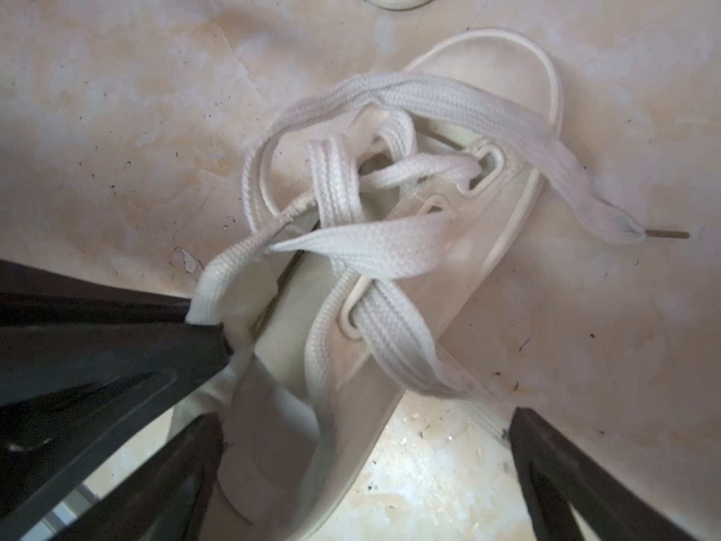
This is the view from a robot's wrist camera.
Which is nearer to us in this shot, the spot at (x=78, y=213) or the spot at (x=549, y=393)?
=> the spot at (x=549, y=393)
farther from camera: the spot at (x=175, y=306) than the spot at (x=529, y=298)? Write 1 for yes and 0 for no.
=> 0
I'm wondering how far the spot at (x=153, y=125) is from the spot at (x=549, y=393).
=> 296 mm
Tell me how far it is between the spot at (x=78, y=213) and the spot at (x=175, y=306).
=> 196 mm
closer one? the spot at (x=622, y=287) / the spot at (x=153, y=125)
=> the spot at (x=622, y=287)
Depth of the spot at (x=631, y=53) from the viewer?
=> 159 mm
